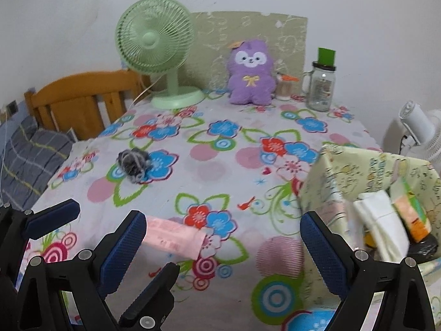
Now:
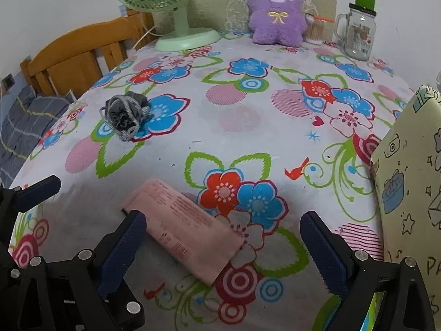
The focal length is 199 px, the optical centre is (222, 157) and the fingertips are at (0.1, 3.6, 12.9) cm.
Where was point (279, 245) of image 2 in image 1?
[230, 246]
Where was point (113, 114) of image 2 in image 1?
[126, 164]
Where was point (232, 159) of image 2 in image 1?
[205, 198]
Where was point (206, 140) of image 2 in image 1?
[189, 185]
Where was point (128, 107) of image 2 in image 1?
[137, 161]
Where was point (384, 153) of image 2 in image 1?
[304, 190]
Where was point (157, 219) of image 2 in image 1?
[156, 234]
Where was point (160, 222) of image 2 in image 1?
[158, 236]
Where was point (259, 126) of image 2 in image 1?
[224, 176]
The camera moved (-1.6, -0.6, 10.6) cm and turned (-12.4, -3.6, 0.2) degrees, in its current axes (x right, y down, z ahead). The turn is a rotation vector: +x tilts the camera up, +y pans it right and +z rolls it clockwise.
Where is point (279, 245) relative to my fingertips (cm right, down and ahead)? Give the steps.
In image 1: (230, 246)
Lens distortion: large, but it mostly cancels out here
Corrected for the turn = (230, 246) rotated by (12.4, 3.6, -0.2) degrees = (242, 198)
Disparity in y = 198 - 245 = -47 px
Pixels from centre = 198 - 157 = 41 px
Depth = (focal length × move down - pixels from centre × move ahead) / disparity = (199 × (-0.6) - 41 × 10.6) / (-47) = (-119.4 - 434.6) / (-47) = -554 / (-47) = 11.8 cm
Right of the camera ≈ 3.7 cm
Down from the camera ≈ 5.8 cm
From the fingertips = (right, down, depth) - fingertips = (3.7, 5.8, 11.8) - (0.1, 3.6, 12.9) = (3.6, 2.2, -1.1) cm
Between the fingers? maybe
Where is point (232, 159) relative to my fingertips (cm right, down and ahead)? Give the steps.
In image 1: (205, 198)
Lens distortion: too large to triangulate
Depth by eye ≈ 17.6 cm
Right of the camera = (x - centre x) × depth / focal length = (232 - 222) × 17.6 / 199 = 0.9 cm
Down from the camera = (y - centre y) × depth / focal length = (159 - 157) × 17.6 / 199 = 0.2 cm
From the fingertips = (right, down, depth) - fingertips = (0.9, 0.2, 17.6) - (0.1, 3.6, 12.9) = (0.8, -3.4, 4.7) cm
Between the fingers? no
